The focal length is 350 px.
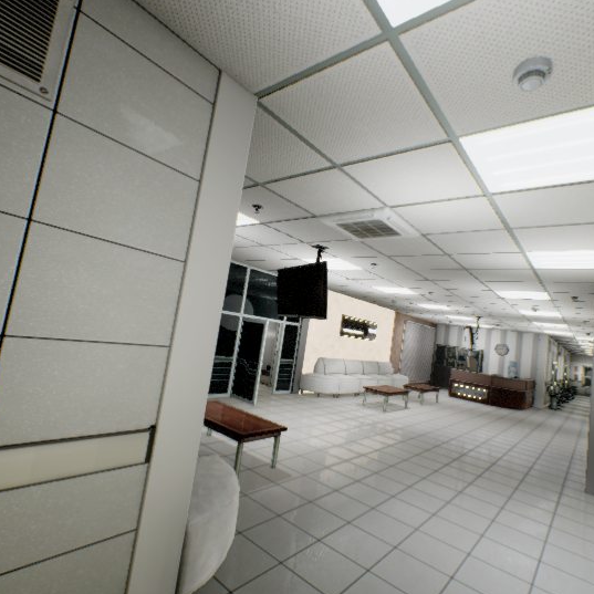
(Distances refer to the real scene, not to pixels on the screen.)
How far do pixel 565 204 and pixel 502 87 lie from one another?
1.81m

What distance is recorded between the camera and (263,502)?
371 cm

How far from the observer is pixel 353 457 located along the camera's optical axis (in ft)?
18.1

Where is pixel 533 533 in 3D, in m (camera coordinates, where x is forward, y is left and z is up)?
(3.80, -2.59, -2.59)

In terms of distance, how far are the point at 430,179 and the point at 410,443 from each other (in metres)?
5.45

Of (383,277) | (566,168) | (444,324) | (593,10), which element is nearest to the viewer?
(593,10)

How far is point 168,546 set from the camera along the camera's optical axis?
203 cm

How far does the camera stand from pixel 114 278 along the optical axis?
177 centimetres

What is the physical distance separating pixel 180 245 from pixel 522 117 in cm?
219

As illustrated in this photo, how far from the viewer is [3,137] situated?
4.72 ft

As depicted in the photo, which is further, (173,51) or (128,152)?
(173,51)

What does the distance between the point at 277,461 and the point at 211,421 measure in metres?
1.12

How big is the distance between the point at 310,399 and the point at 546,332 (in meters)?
11.5

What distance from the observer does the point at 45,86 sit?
4.96ft

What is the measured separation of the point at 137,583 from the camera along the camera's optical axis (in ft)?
6.24

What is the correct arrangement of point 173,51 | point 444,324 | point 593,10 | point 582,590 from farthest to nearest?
point 444,324 > point 582,590 > point 173,51 > point 593,10

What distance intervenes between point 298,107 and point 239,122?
423 mm

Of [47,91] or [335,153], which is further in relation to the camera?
[335,153]

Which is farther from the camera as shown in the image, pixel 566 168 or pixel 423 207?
pixel 423 207

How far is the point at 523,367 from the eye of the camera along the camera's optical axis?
1612cm

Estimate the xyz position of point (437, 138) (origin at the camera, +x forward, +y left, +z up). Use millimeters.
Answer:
(2478, -997, 1118)

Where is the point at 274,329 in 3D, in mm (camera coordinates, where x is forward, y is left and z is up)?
(14297, 876, -1301)

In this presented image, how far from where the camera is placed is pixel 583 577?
3.10m
